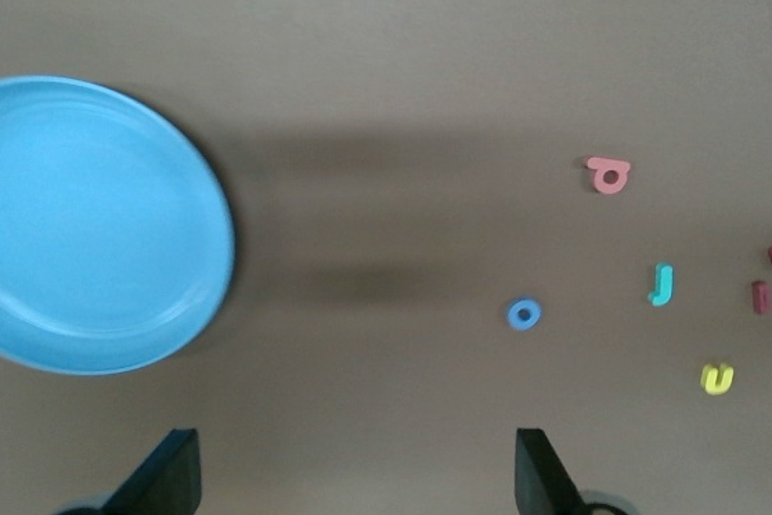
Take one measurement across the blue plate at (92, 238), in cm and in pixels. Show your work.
Real size ≈ 19.5 cm
Edges: (89, 83), (89, 373)
Size in the image = 373 - 83 = 290 px
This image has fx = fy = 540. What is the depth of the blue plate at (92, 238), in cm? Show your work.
Depth = focal length * real size / size in the image = 540 * 19.5 / 290 = 36.3 cm
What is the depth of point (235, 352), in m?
0.403
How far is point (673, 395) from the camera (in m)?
0.458
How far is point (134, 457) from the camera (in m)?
0.422
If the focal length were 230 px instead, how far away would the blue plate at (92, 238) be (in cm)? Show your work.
Depth = focal length * real size / size in the image = 230 * 19.5 / 290 = 15.5 cm
